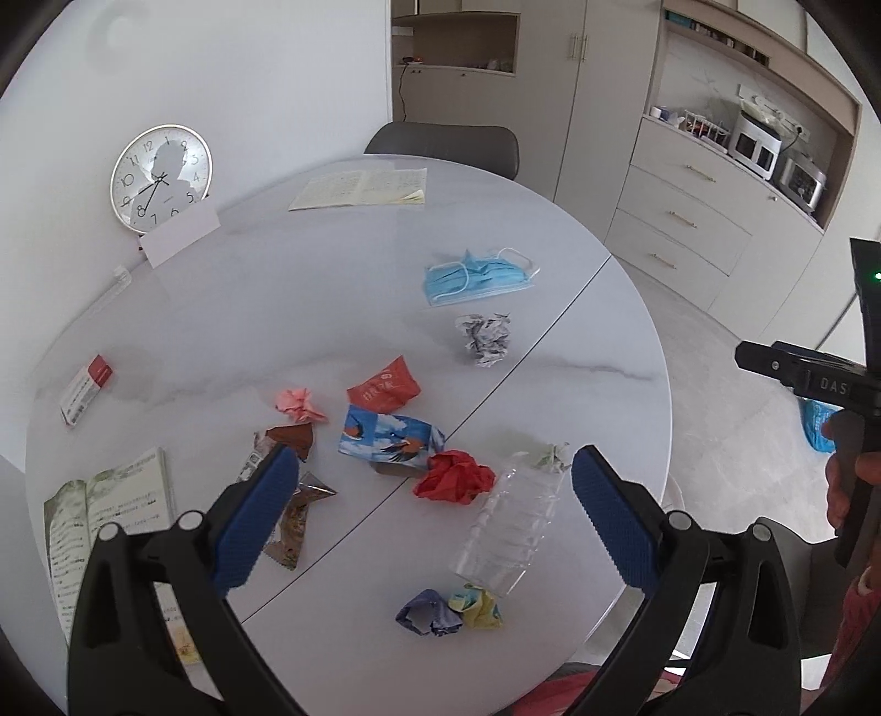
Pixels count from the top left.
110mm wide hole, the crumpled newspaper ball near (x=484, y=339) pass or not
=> yes
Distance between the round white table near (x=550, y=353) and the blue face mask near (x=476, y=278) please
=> 148mm
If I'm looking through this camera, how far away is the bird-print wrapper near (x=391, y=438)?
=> 306mm
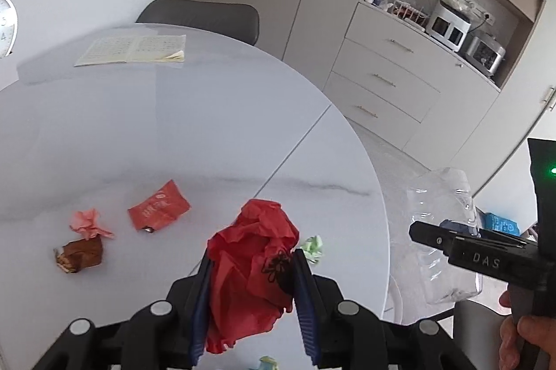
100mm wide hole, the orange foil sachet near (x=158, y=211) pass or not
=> yes
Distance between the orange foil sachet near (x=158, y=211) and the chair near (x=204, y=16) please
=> 853mm
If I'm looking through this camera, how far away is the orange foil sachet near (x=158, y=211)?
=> 323mm
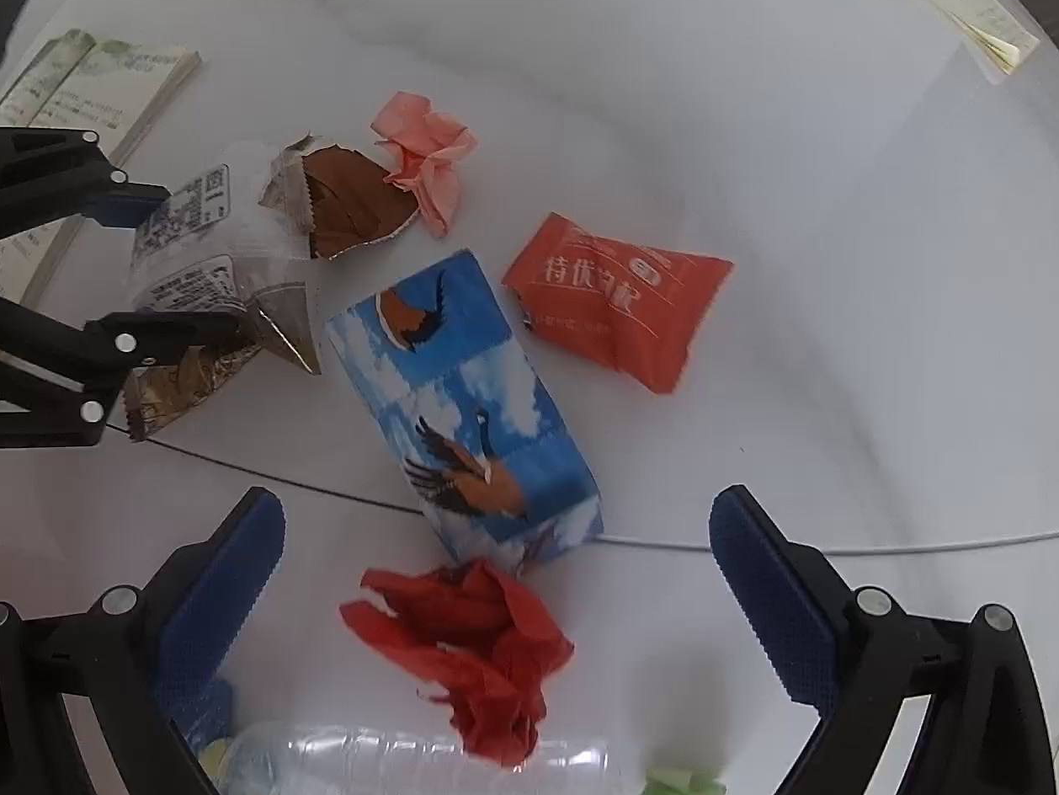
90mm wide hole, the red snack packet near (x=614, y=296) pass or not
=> yes
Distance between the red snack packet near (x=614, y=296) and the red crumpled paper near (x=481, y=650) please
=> 114mm
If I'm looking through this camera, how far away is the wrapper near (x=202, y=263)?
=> 160mm
